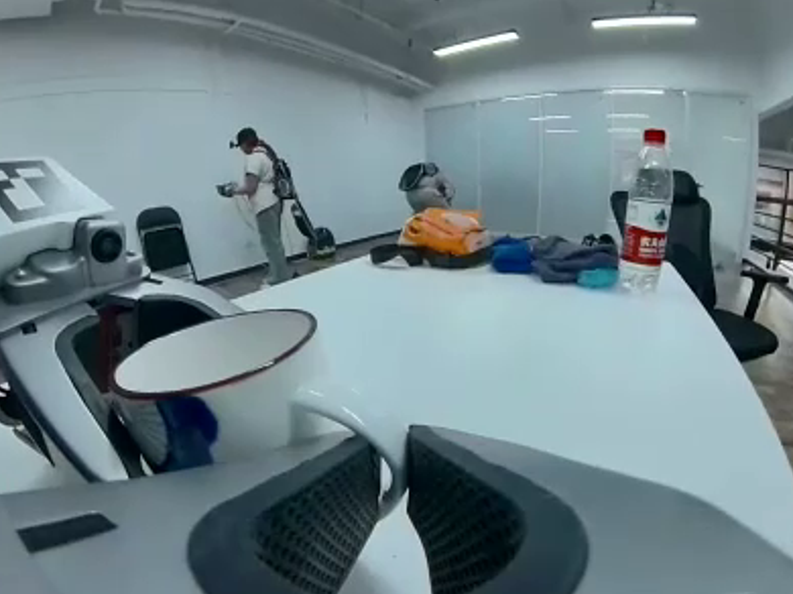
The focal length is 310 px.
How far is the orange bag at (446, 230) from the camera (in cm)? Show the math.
Actual size ≈ 16.2 cm
Opposite edges: (404, 226), (489, 236)
Size in pixels = √((489 - 404)² + (236 - 226)²) = 86 px
Depth = focal length × actual size / size in pixels = 310 × 16.2 / 86 = 58.4 cm
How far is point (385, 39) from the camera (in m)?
4.27
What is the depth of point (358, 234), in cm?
522.3
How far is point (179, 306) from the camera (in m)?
0.16
